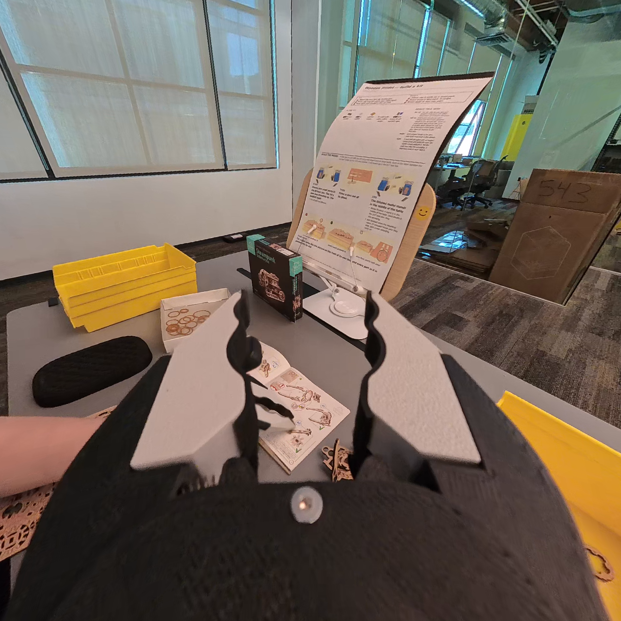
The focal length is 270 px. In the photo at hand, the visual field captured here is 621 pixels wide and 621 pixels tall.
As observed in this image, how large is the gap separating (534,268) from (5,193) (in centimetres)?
419.3

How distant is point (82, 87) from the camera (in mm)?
2180

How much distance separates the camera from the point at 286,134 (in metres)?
3.411

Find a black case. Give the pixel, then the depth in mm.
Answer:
(90, 368), 518 mm

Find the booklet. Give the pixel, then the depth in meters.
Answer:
[302,411], 0.473 meters

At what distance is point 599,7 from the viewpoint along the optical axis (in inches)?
160.79

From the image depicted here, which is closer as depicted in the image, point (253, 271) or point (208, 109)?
point (253, 271)

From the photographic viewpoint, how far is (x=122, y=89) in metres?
2.336

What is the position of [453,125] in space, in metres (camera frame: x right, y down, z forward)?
(0.240, -0.310, 0.463)

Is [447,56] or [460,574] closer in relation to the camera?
[460,574]

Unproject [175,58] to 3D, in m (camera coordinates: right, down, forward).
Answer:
(-1.202, -2.252, 2.484)

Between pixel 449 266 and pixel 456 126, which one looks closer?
pixel 456 126

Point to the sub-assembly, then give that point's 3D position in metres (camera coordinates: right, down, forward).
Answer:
(337, 457), at (0.041, 0.213, 0.395)

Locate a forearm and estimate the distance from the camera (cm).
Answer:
(36,447), 33.0 cm

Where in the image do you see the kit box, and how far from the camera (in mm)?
(275, 284), 685 mm

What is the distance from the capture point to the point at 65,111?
2.164m

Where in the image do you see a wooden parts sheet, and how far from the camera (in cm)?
(8,524), 32.4 cm

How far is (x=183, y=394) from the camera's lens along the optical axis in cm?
7.7

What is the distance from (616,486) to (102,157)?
3.381 metres

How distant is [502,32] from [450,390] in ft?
22.356

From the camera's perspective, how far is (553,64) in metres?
4.836

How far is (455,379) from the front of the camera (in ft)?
0.264

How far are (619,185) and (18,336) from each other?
10.085 ft
